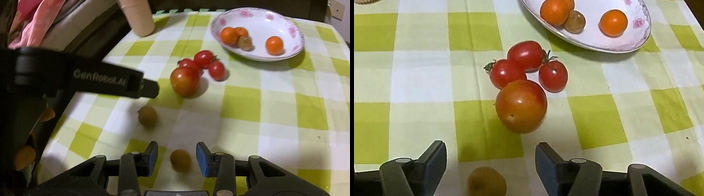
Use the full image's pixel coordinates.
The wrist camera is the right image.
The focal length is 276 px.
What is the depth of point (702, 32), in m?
0.35
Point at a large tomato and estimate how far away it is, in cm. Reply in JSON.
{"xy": [521, 106], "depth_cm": 20.6}
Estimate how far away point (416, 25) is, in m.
0.27
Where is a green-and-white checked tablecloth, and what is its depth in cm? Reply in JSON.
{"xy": [419, 34], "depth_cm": 26.6}
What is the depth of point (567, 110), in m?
0.25
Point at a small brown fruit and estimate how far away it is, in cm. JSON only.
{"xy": [487, 184], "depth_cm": 17.9}
